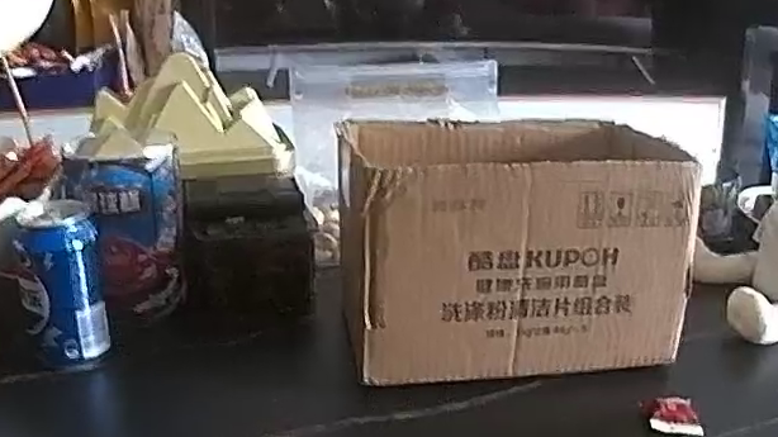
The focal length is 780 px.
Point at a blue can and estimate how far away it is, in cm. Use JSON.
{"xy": [53, 236], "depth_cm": 51.1}
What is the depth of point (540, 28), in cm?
186.7
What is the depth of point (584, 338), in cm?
50.4
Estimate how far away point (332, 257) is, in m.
0.722
